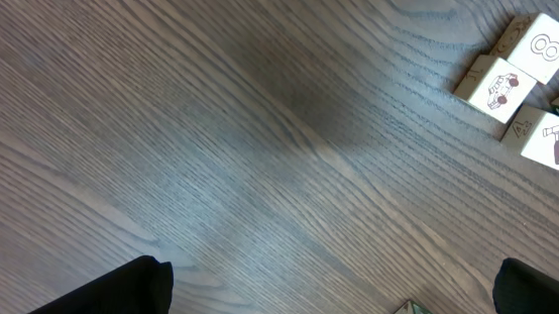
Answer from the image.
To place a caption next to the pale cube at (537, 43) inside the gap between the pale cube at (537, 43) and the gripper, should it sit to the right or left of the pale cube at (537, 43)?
left
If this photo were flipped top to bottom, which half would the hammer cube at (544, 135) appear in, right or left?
right
